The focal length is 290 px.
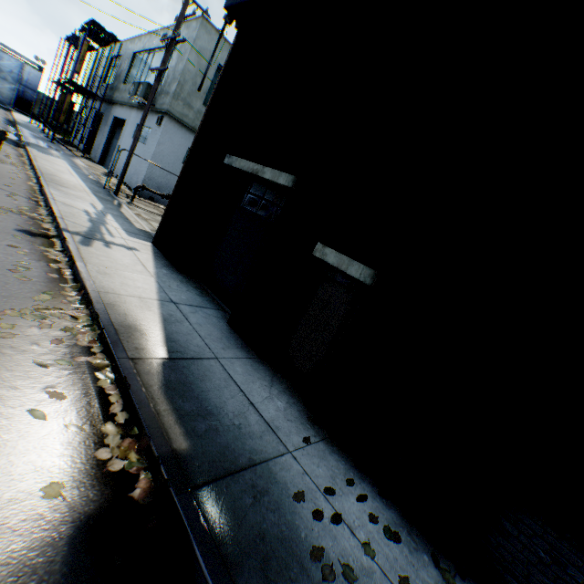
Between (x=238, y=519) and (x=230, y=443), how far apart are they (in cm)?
80

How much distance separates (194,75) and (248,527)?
2009 centimetres

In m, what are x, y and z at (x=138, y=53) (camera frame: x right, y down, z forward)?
(-11.48, -17.81, 21.80)

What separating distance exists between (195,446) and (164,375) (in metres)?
1.12

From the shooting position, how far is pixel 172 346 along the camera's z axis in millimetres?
4391

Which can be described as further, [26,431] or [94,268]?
[94,268]

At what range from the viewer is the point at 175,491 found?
2424 mm

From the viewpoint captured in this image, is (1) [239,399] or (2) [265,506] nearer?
(2) [265,506]

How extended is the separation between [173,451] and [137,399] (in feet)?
2.45

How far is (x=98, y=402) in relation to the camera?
3.10 metres

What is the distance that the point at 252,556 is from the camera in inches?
88.5

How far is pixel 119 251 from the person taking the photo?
7113 millimetres

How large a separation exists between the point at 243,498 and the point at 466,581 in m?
2.51

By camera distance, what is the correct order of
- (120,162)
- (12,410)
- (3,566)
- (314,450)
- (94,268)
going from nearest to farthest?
(3,566) → (12,410) → (314,450) → (94,268) → (120,162)

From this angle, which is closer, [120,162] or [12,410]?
[12,410]

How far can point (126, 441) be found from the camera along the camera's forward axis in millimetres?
2820

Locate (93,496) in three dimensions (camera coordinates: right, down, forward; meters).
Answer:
(-1.56, 1.61, 2.29)

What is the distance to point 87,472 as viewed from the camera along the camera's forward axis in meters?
2.43

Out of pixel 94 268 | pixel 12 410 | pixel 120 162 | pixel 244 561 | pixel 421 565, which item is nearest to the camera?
pixel 244 561

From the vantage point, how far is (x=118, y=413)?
3.06 m

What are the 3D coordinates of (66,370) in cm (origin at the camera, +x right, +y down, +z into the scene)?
(-255, 89, 329)

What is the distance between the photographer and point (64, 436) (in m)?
2.61

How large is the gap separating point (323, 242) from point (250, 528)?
3868 mm
